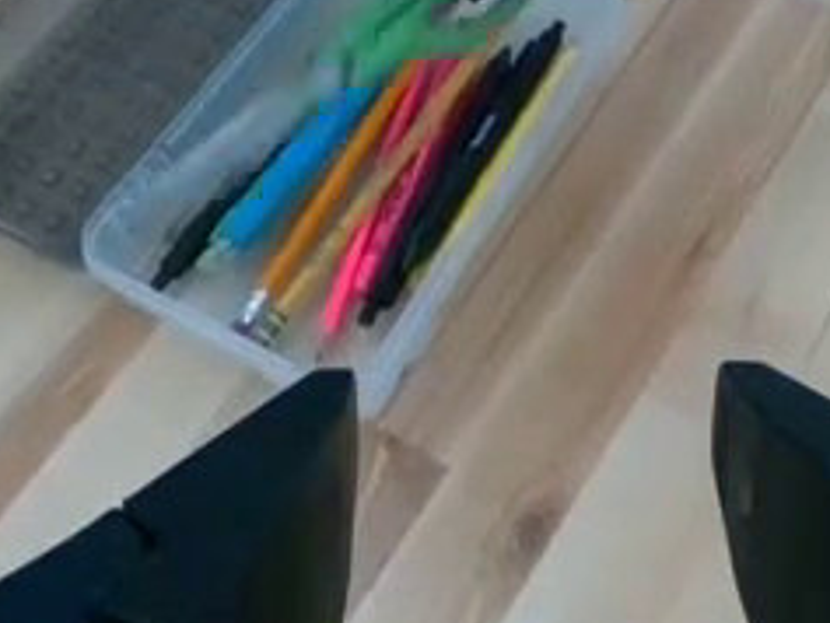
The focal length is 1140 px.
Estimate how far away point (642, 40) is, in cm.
49.8
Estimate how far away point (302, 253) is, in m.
0.45
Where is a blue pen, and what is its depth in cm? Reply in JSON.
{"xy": [309, 148], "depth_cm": 46.4}
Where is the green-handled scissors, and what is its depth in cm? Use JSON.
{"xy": [404, 26], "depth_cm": 42.0}
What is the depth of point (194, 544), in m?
0.07
